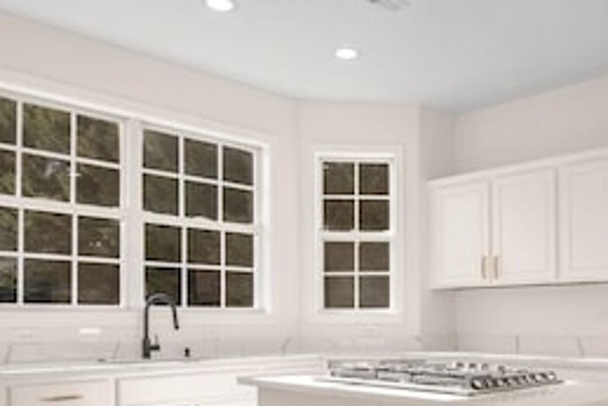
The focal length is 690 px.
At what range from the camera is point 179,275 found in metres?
4.75

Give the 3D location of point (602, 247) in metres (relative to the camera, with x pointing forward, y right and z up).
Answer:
(3.97, 1.81, -0.25)

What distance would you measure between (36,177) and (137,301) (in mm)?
876

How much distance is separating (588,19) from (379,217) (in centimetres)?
213

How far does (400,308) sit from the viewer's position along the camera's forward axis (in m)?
5.02

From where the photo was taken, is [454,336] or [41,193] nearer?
[41,193]

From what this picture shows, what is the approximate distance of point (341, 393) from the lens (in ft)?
7.38

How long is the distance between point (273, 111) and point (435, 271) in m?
1.62

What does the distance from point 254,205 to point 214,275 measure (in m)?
0.62

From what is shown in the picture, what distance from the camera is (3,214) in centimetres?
420

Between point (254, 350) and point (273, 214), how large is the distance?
98 centimetres

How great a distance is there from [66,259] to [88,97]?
0.93m

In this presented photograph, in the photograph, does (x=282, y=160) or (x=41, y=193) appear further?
(x=282, y=160)

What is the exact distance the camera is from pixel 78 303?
432 cm

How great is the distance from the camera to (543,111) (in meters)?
4.91

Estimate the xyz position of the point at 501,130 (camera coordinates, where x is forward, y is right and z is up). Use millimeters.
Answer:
(5201, 1499, 549)

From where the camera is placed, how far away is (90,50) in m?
4.49

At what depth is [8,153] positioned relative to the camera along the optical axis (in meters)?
4.27

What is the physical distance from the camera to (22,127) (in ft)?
14.2

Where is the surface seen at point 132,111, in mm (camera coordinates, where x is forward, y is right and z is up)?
(4616, -976, 510)
